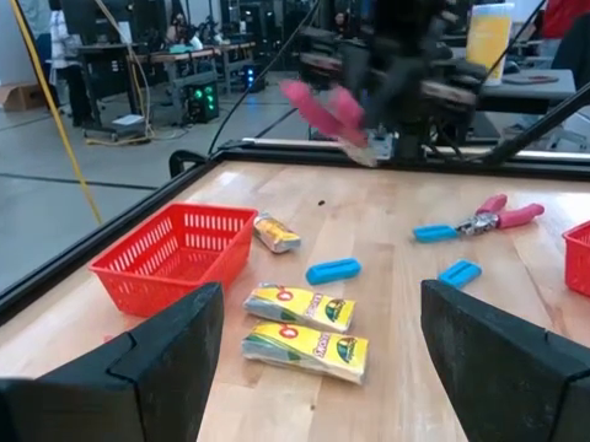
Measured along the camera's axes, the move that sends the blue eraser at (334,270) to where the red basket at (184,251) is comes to 169 mm to the left, 17 mm up and 54 mm forward.
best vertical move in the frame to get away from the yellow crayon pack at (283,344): up
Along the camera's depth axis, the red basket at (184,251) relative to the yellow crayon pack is farther.
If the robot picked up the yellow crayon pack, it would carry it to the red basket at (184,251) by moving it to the left in the frame.
